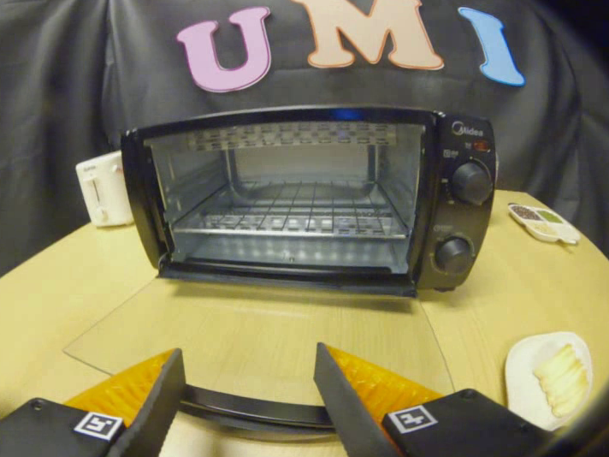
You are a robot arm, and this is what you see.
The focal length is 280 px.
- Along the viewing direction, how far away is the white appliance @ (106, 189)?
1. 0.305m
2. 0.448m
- 2
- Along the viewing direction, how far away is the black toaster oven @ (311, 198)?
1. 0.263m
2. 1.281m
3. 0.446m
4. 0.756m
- 3
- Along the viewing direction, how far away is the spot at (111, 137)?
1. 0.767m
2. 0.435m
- 1
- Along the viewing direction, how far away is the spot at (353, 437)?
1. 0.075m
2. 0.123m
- 1
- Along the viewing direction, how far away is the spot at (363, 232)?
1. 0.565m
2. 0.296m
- 2
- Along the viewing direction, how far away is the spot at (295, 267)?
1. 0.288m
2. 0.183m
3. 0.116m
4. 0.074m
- 1
